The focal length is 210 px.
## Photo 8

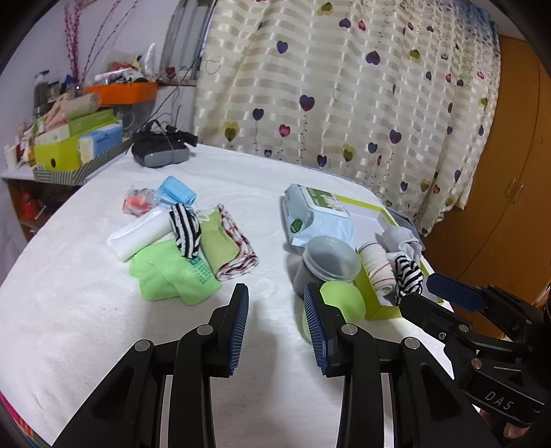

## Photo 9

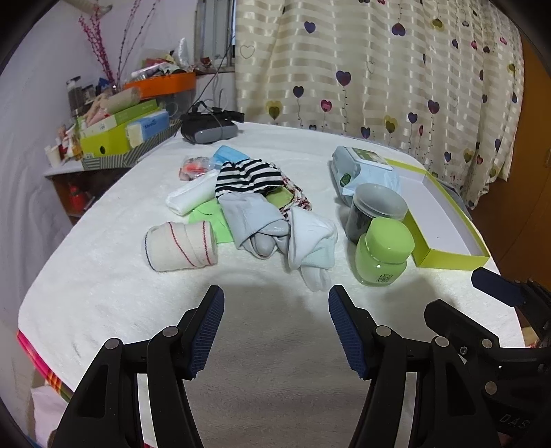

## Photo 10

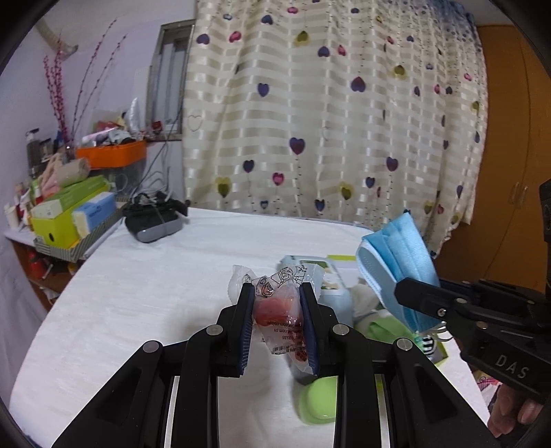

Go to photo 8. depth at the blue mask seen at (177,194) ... 30.7 cm
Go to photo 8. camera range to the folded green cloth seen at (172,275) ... 22.0 cm
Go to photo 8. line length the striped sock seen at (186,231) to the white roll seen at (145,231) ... 6.3 cm
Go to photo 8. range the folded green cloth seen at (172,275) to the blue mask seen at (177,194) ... 14.5 cm
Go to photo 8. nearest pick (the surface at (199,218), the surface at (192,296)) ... the surface at (192,296)
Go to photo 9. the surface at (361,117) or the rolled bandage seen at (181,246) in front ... the rolled bandage seen at (181,246)
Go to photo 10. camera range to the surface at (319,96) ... 58.9 cm
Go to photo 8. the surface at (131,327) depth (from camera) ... 16.2 cm
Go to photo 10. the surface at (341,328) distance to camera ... 7.6 cm
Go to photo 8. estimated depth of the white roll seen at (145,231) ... 24.0 cm
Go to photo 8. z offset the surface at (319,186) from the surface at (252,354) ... 36.4 cm
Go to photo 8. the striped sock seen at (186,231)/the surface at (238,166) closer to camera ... the striped sock seen at (186,231)
